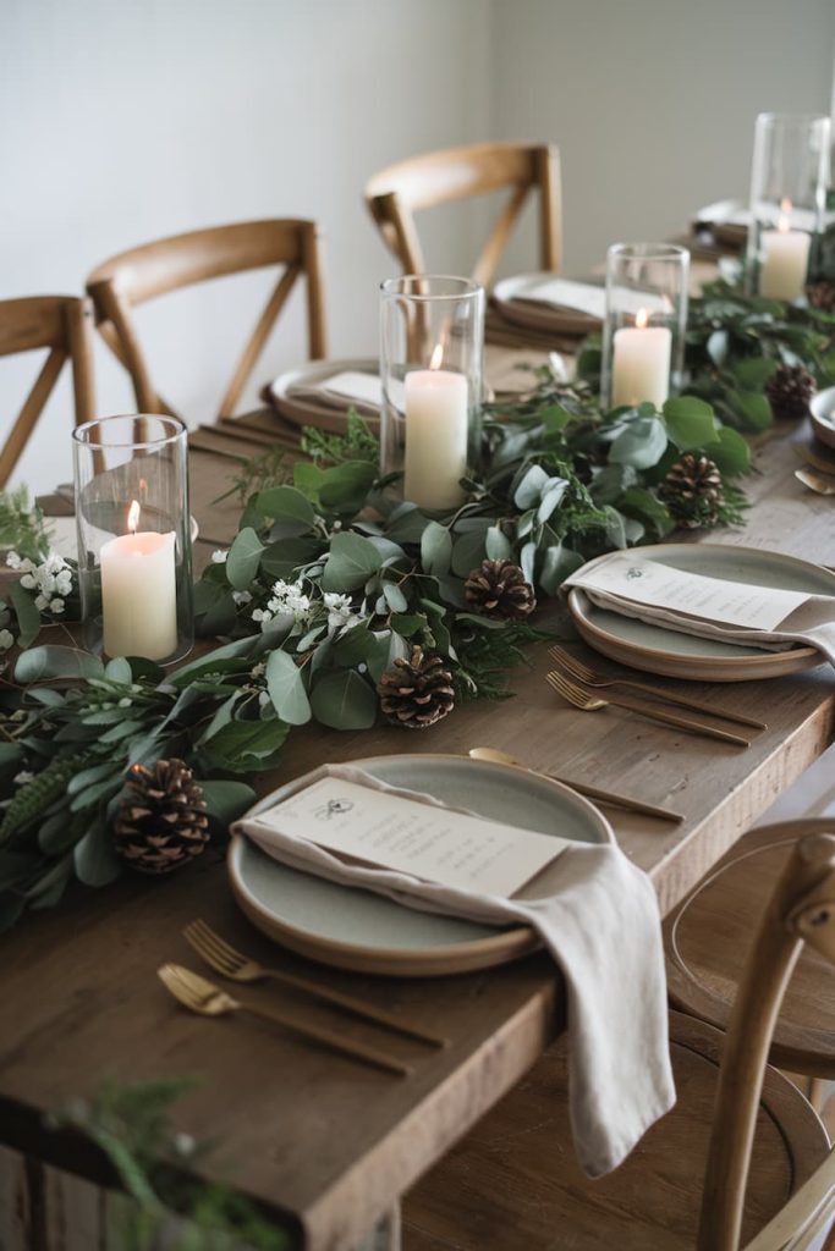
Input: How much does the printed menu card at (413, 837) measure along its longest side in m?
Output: Probably 0.21 m.
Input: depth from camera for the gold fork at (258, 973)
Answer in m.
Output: Roughly 1.48 m.
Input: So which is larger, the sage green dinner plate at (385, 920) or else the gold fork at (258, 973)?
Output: It's the sage green dinner plate.
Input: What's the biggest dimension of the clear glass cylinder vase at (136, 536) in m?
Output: It's 0.20 m long.
